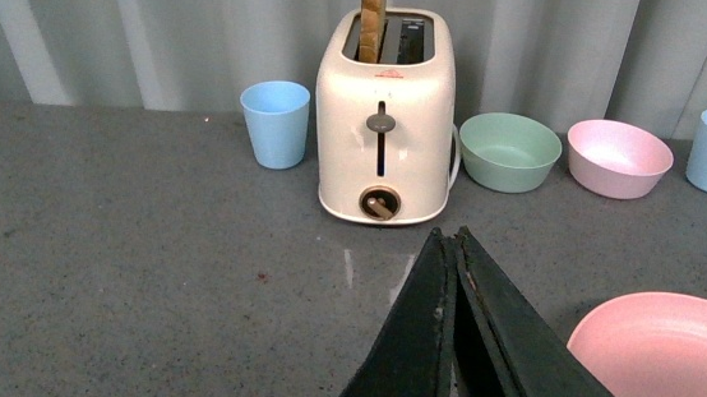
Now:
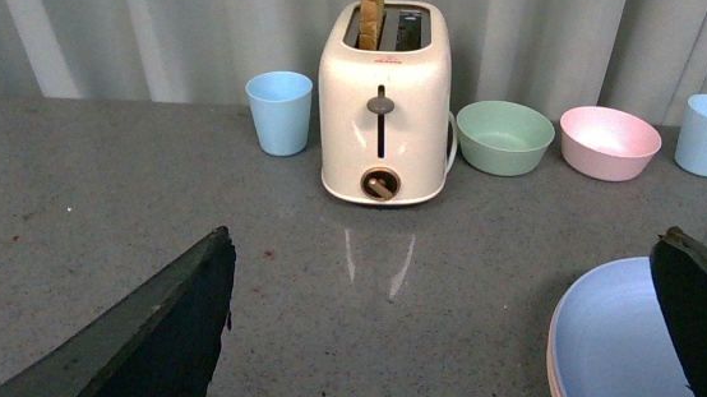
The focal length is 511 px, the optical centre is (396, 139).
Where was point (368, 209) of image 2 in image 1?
[366, 229]
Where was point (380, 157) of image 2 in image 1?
[380, 176]
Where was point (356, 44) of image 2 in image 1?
[356, 55]
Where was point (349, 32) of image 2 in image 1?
[348, 42]
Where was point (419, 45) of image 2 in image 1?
[421, 56]
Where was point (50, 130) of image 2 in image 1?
[37, 139]
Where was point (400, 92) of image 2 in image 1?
[401, 109]
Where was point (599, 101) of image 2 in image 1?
[607, 113]
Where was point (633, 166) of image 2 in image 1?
[643, 184]
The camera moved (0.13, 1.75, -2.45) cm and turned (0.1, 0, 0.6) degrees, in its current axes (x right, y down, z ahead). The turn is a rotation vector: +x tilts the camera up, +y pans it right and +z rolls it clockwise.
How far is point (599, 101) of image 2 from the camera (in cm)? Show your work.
Match in image 1: (607, 113)
Lens distortion: small
With the camera's turn undone = (607, 113) rotated by (-0.1, 0, -0.6) degrees = (607, 112)
Parallax in y = 112 − 101 = 11 px
Pixels from centre = 112 − 139 = -27 px
Depth = (focal length × move down − pixels from centre × move ahead) / parallax = (511 × 1.75 − (-27) × (-2.45)) / 11 = (894.25 − 66.15) / 11 = 828.1 / 11 = 75.3 cm
